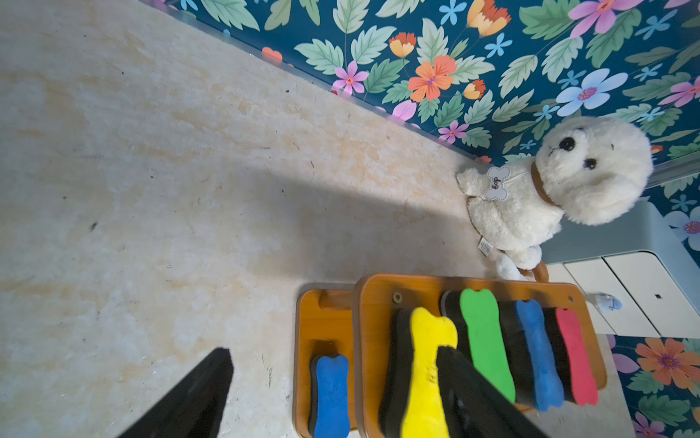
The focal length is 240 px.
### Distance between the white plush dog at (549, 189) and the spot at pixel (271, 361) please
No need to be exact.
About 44 cm apart.

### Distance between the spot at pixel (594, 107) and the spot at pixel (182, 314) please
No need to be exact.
About 70 cm apart.

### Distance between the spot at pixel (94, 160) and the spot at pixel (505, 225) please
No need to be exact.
About 57 cm apart.

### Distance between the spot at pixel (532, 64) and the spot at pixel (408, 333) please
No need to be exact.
About 46 cm apart.

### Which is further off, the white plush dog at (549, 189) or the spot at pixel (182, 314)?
The white plush dog at (549, 189) is further.

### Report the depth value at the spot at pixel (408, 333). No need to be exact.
Estimated at 15 cm.

